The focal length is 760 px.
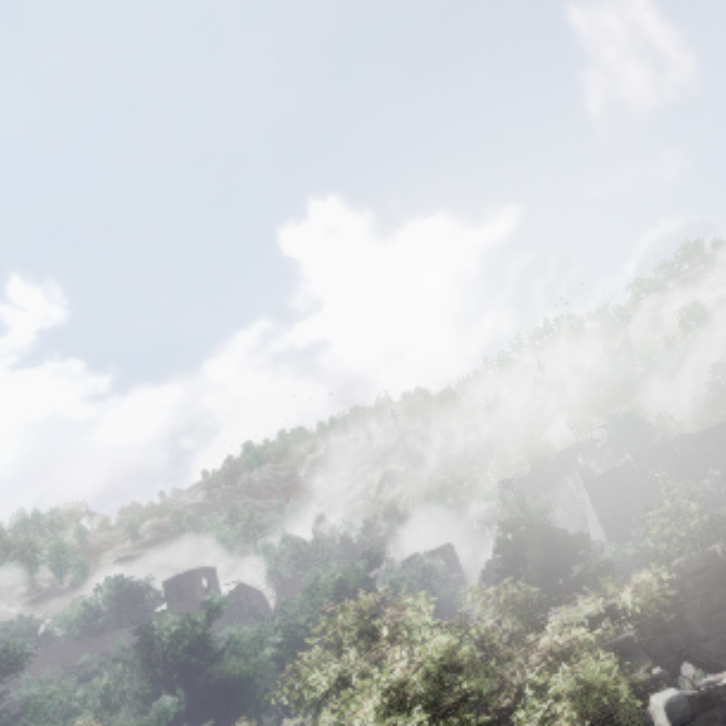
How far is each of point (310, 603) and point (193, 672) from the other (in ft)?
25.0

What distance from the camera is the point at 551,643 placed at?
1028 centimetres

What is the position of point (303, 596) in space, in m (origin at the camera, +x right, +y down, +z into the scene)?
(-3.10, 14.41, 50.00)

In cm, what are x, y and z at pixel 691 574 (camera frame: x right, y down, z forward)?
(827, 526, 1825)

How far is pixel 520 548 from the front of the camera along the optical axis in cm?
3503

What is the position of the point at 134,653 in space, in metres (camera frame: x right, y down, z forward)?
(-11.25, 14.93, 43.37)

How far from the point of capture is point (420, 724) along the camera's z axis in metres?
6.28

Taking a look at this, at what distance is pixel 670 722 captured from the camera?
831 centimetres

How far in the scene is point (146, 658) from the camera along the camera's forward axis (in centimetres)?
4424

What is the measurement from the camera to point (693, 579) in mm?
18233

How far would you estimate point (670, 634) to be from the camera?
58.9 ft

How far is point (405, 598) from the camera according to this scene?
42.3ft

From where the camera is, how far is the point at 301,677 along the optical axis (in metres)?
12.7

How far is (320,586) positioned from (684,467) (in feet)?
116
